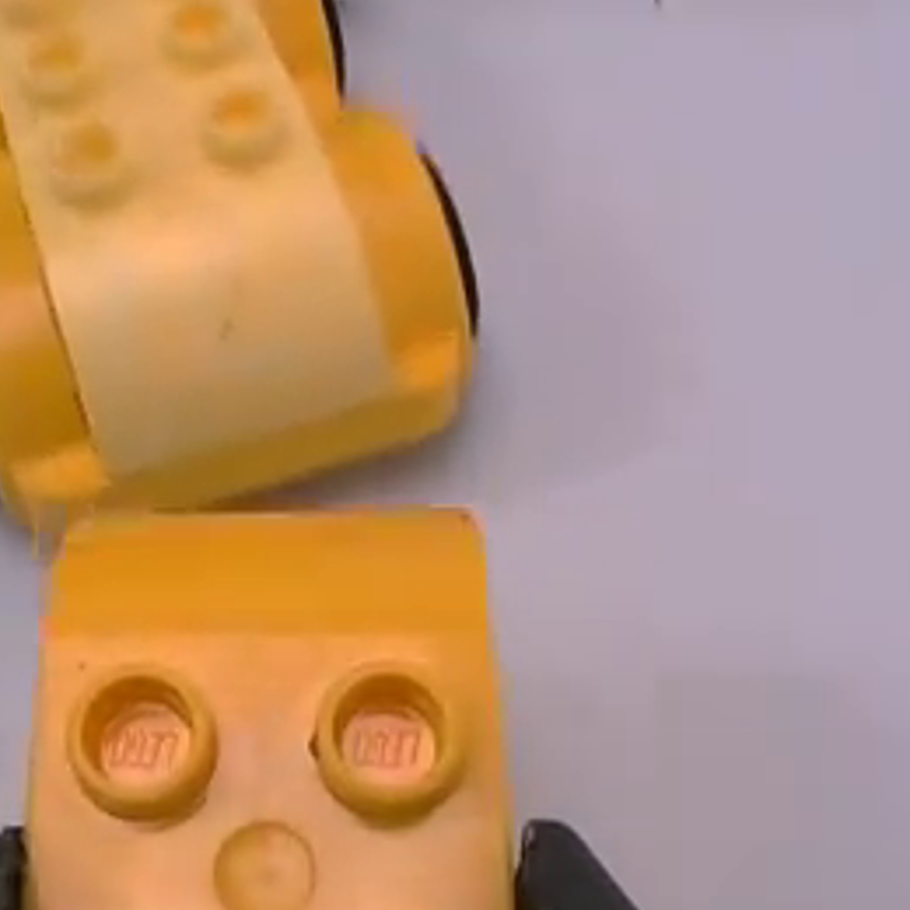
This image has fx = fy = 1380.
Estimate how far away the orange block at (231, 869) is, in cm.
8.8
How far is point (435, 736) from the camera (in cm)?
9.1
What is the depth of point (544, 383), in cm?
16.9
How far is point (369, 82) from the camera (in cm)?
20.5
